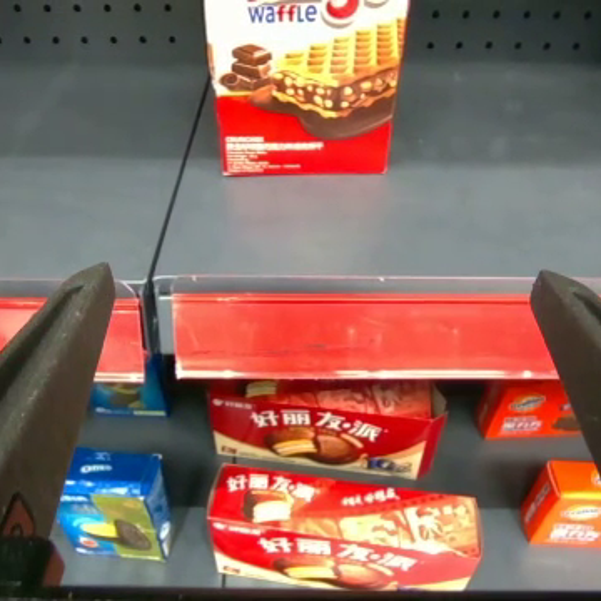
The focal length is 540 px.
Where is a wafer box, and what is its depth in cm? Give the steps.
Location: (303, 52)
Edge pixels: (214, 87), (398, 87)
Apparent size = 398 - 214 = 184 px
Physical size ≈ 10.3 cm
Depth = focal length × physical size / apparent size = 540 × 10.3 / 184 = 30.2 cm
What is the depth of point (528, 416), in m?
0.651
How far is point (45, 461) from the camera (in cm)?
8.7
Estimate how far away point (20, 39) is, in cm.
46.9
